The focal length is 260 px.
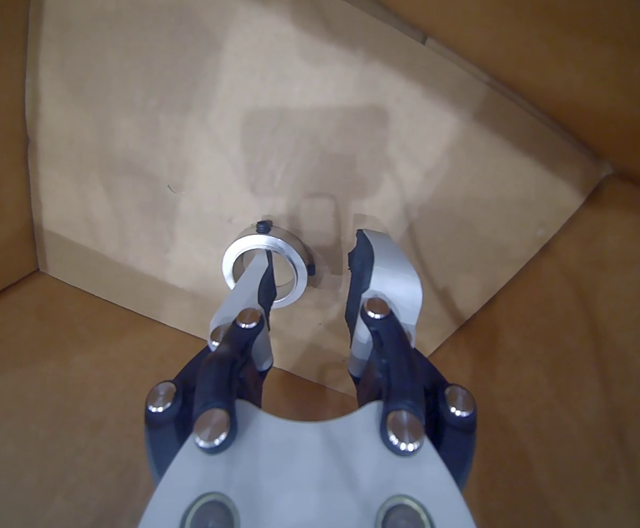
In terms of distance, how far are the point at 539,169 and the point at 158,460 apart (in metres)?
0.180

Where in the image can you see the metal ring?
(232, 265)

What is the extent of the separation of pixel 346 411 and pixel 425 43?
0.762 ft

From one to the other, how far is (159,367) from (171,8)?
0.196m

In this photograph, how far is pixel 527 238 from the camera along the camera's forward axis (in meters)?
0.131

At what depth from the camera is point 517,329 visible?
13.2 cm

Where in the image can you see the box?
(145, 116)

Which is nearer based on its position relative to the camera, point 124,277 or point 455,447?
point 455,447

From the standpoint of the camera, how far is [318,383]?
207 millimetres

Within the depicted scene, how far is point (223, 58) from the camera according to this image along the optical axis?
0.101 metres

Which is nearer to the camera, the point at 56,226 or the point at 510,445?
the point at 510,445

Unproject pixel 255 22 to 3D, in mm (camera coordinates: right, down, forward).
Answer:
(-26, -98, 94)

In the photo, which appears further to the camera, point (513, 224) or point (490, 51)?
point (513, 224)

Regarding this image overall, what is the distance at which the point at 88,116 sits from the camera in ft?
0.384

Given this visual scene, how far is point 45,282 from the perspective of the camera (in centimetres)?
16.8

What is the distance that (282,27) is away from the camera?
9.4 cm

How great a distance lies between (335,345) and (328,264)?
0.067 metres

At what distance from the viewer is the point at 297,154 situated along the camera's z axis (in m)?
0.120

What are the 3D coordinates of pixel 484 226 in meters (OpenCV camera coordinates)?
(0.086, -0.019, 0.130)
